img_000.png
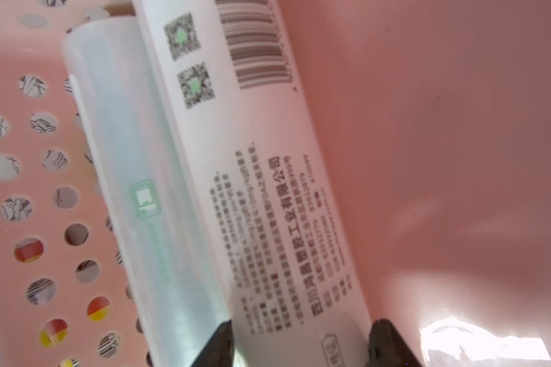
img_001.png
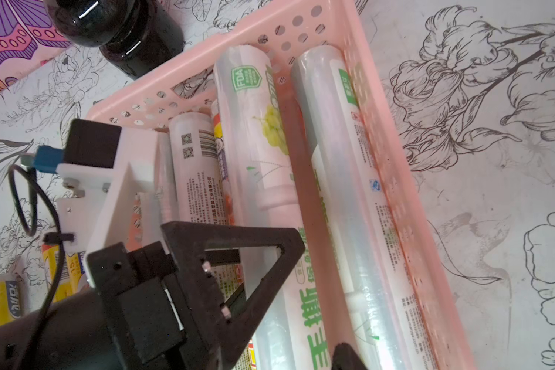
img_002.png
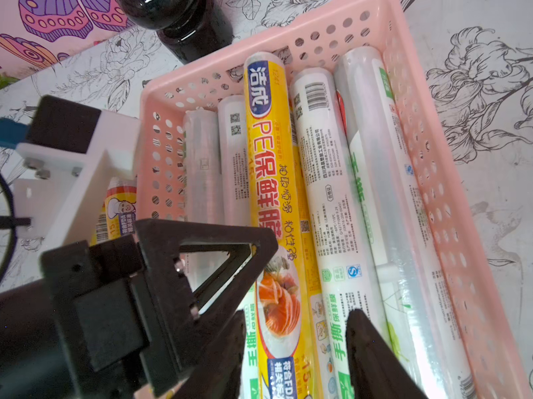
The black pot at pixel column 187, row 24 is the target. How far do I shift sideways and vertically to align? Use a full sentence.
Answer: Before approaching the black pot at pixel column 187, row 24, the arm must first move 0.140 m left and 0.141 m up.
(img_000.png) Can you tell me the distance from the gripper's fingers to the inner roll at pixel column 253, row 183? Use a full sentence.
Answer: The straight-line distance between the gripper tips and the inner roll at pixel column 253, row 183 is 0.050 m.
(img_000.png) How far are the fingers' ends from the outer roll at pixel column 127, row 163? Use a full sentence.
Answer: The Euclidean distance from the gripper fingertips to the outer roll at pixel column 127, row 163 is 0.085 m.
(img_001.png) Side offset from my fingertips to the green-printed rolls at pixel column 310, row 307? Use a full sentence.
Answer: To line the gripper up with the green-printed rolls at pixel column 310, row 307, it needs to move 0.019 m right.
